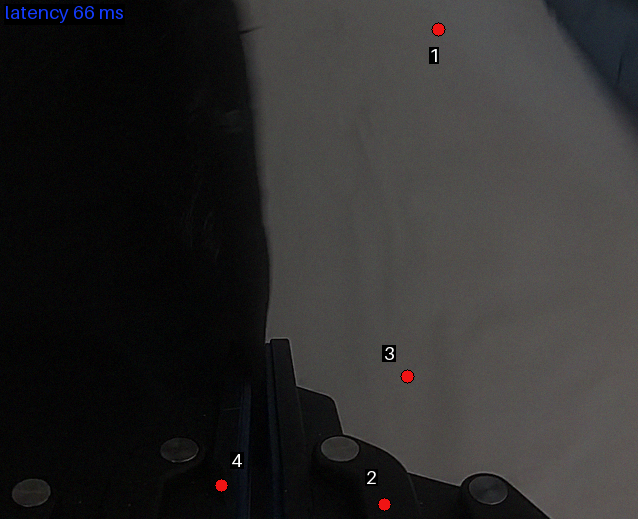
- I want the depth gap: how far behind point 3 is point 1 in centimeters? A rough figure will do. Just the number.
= 11
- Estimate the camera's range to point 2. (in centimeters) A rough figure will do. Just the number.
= 7
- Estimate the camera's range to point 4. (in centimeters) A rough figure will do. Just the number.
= 8
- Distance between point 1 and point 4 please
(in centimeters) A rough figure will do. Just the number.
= 43
